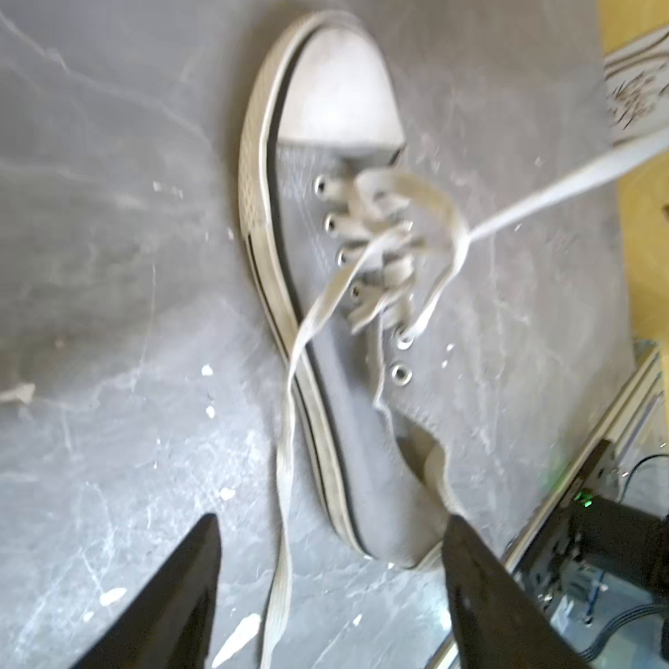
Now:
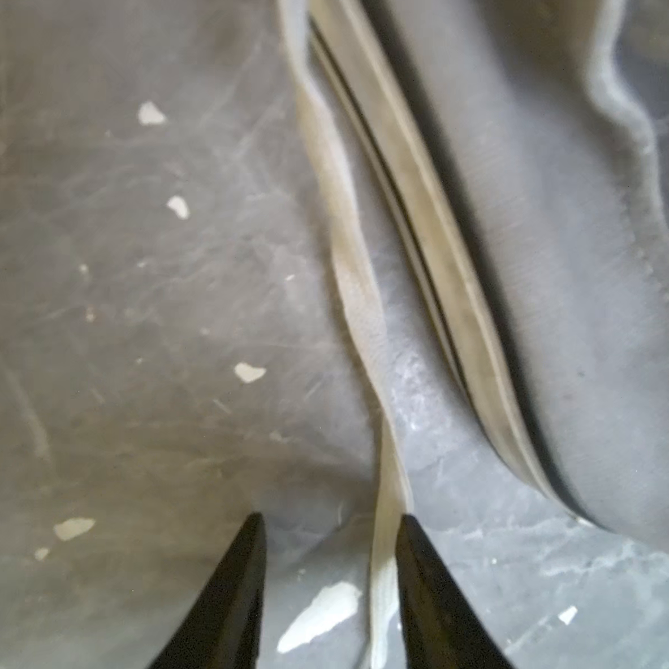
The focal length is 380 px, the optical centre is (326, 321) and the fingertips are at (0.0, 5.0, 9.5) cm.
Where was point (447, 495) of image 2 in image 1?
[308, 555]
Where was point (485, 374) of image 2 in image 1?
[335, 492]
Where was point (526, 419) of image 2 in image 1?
[348, 511]
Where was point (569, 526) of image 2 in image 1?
[360, 567]
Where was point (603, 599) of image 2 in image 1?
[372, 608]
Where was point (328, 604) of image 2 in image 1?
[243, 630]
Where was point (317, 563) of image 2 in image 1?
[242, 603]
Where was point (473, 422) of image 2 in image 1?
[325, 514]
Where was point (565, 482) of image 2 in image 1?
[361, 538]
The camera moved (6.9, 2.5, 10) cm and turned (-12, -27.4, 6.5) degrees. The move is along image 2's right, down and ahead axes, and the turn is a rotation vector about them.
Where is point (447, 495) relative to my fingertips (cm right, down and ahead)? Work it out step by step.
In image 1: (308, 555)
Lens distortion: small
Without the rotation = (308, 555) rotated by (12, 27.4, -6.5) degrees = (516, 464)
Parallax in x = 516 - 447 = 69 px
Pixels from centre = 516 - 326 = 190 px
Depth = (focal length * move right - pixels from centre * move ahead) / parallax = (380 * 6.9 - 190 * 10) / 69 = (2622 - 1900) / 69 = 722 / 69 = 10.5 cm
Right of the camera: about 3.3 cm
Down from the camera: about 4.5 cm
From the fingertips = (right, down, depth) - fingertips = (3.3, 4.5, 10.5) - (0.0, 5.0, 9.5) = (3.3, -0.5, 1.0) cm
Between the fingers? maybe
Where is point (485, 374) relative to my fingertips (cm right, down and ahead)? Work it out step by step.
In image 1: (335, 492)
Lens distortion: small
Without the rotation = (335, 492) rotated by (12, 27.4, -6.5) degrees = (544, 406)
Parallax in x = 544 - 485 = 59 px
Pixels from centre = 544 - 326 = 218 px
Depth = (focal length * move right - pixels from centre * move ahead) / parallax = (380 * 6.9 - 218 * 10) / 59 = (2622 - 2180) / 59 = 442 / 59 = 7.5 cm
Right of the camera = (x - centre x) * depth / focal length = (485 - 326) * 7.5 / 380 = 3.1 cm
Down from the camera = (y - centre y) * depth / focal length = (374 - 321) * 7.5 / 380 = 1.0 cm
From the fingertips = (right, down, depth) - fingertips = (3.1, 1.0, 7.5) - (0.0, 5.0, 9.5) = (3.1, -4.0, -2.0) cm
Between the fingers? no
